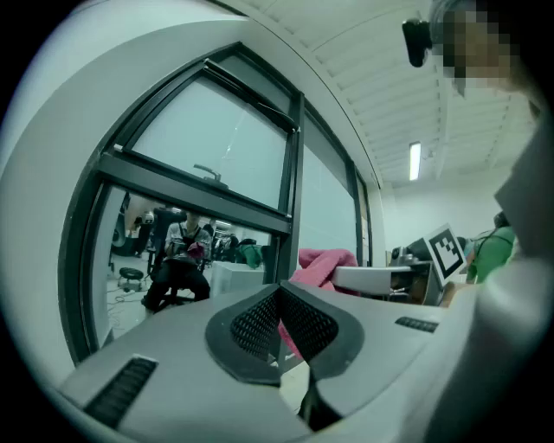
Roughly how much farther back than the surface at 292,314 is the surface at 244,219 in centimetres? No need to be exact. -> 47 centimeters.
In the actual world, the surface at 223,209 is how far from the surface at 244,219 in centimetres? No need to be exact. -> 10 centimeters.
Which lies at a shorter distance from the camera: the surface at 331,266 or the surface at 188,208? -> The surface at 331,266.
